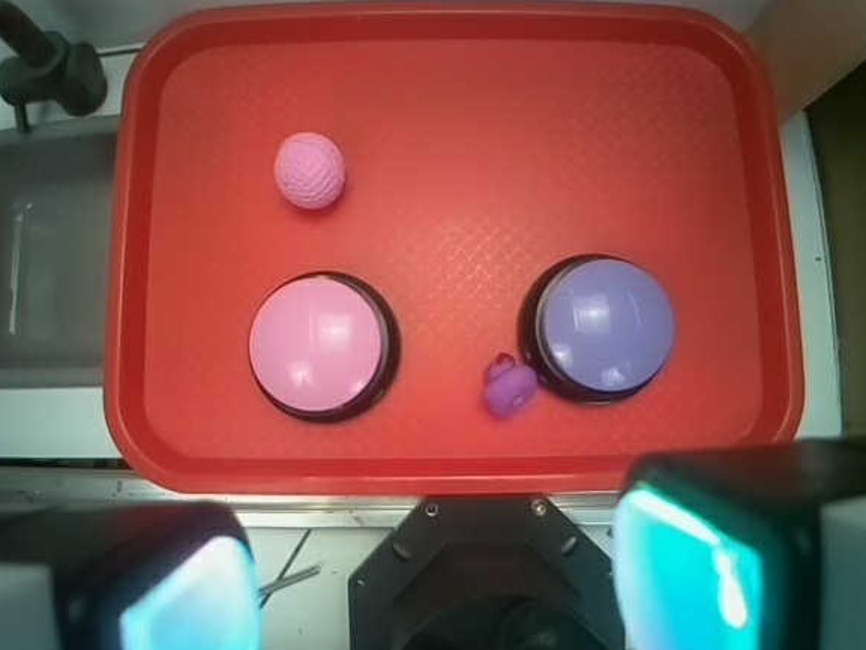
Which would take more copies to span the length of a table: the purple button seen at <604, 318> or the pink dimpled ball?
the pink dimpled ball
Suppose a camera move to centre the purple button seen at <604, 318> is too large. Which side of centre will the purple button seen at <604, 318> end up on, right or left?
left
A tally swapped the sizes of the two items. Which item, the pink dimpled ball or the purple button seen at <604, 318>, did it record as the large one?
the pink dimpled ball
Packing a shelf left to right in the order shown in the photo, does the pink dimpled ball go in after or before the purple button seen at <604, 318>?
before
